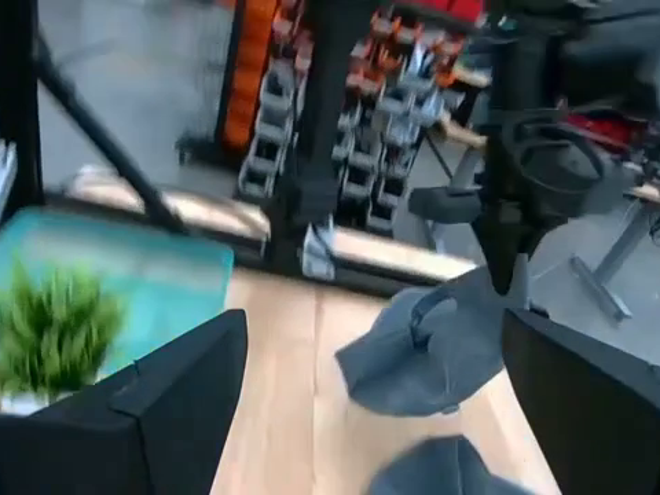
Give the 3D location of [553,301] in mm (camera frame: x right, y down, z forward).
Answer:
(1326, 322, 2624)

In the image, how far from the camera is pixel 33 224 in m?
0.52

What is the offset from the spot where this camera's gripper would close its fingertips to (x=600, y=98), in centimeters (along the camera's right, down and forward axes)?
(16.6, -11.7, 17.9)

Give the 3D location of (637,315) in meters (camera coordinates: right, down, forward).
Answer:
(1.924, 0.426, 2.758)

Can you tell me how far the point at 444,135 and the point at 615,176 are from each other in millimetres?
1981

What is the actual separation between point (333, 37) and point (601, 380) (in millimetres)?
512

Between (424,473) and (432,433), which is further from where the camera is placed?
(432,433)

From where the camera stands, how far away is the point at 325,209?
61.1cm

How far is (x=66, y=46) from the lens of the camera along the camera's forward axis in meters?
3.78

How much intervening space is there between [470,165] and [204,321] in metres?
2.26

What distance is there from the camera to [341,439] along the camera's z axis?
466mm

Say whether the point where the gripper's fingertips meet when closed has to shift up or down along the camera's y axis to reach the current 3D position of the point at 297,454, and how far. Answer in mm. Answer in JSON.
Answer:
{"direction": "down", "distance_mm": 186}

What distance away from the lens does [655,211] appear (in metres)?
2.54

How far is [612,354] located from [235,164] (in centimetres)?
278.6

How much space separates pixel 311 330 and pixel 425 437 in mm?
206

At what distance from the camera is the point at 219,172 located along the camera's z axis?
273.0 centimetres

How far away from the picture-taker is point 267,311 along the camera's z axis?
60.1 centimetres

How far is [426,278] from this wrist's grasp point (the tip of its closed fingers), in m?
0.67

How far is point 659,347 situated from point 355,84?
2.26m

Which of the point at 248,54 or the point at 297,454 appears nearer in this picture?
the point at 297,454

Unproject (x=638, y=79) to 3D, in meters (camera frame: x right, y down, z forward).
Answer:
(0.186, -0.102, 0.267)

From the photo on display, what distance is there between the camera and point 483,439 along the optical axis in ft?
1.69

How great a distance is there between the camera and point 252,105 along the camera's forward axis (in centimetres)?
253.6

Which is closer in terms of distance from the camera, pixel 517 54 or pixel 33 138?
pixel 517 54

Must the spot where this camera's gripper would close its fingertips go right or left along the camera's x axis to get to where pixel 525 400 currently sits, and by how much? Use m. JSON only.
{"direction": "right", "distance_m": 0.032}

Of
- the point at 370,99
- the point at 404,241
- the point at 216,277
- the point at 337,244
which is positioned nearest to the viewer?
the point at 216,277

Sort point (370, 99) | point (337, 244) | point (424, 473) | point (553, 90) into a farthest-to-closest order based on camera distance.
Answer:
point (370, 99) > point (337, 244) > point (424, 473) > point (553, 90)
